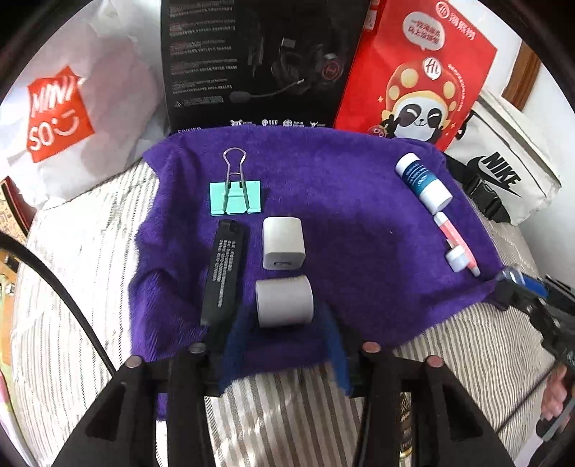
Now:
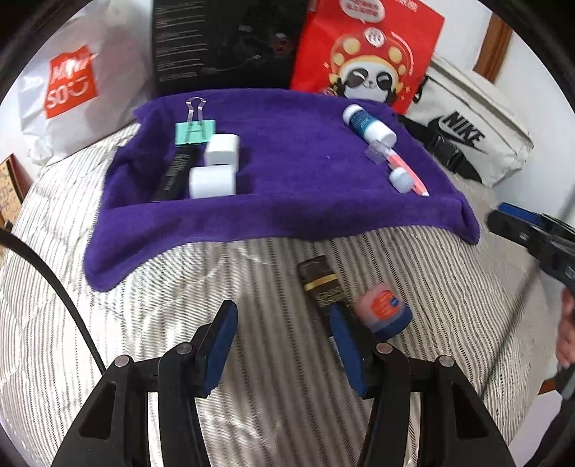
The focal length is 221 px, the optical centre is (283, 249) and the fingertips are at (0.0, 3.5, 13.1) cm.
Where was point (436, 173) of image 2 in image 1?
[486, 244]
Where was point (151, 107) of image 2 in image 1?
[168, 152]
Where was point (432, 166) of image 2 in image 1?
[482, 235]
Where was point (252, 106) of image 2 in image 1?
[297, 152]
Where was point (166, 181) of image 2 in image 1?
[217, 292]
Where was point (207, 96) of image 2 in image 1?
[242, 136]
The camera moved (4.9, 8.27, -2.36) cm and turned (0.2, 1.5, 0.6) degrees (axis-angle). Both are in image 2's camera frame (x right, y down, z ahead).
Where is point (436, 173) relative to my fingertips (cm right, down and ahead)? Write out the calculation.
In image 1: (486, 244)
Lens distortion: too large to triangulate
Depth ≈ 20.9 cm
Right of the camera ≈ 18.4 cm
Down from the camera ≈ -9.2 cm
Offset = (right, down, depth) − fingertips = (18.4, -9.2, 20.9) − (0.0, 3.5, 13.1) = (18.4, -12.7, 7.8) cm
Between the fingers? no
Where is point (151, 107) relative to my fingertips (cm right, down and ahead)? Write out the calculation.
In image 1: (168, 152)
Lens distortion: too large to triangulate
Depth ≈ 18.7 cm
Right of the camera ≈ -15.8 cm
Down from the camera ≈ -17.0 cm
Offset = (right, down, depth) − fingertips = (-15.8, -17.0, 18.7) − (0.0, 3.5, 13.1) = (-15.8, -20.5, 5.6) cm
Between the fingers? no
